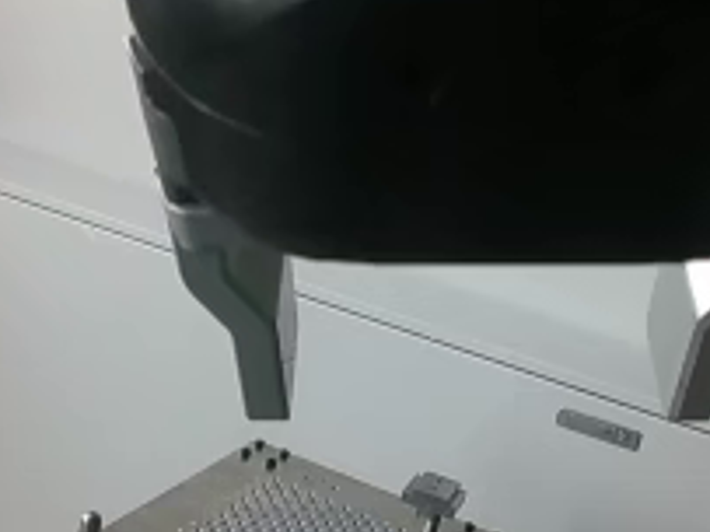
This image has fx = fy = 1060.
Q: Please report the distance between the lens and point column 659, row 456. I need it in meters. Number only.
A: 1.397
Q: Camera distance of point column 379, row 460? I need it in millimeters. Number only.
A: 1562
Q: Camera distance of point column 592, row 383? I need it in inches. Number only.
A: 56.4
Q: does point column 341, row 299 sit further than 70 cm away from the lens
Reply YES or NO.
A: YES
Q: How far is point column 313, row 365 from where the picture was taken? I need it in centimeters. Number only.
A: 158.6
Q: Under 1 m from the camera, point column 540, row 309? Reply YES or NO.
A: NO
